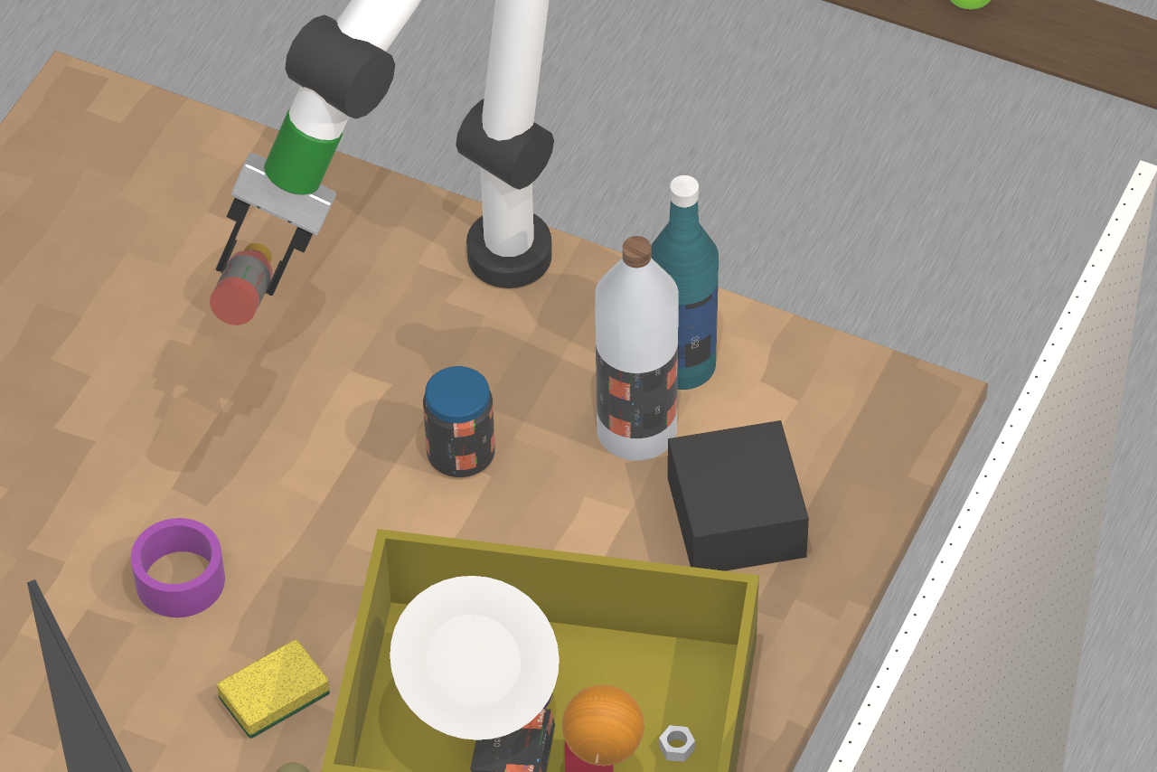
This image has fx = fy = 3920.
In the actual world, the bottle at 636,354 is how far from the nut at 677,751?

roughly 42 centimeters

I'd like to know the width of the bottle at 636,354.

roughly 9 centimeters

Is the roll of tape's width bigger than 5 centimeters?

yes

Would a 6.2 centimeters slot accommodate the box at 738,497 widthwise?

no

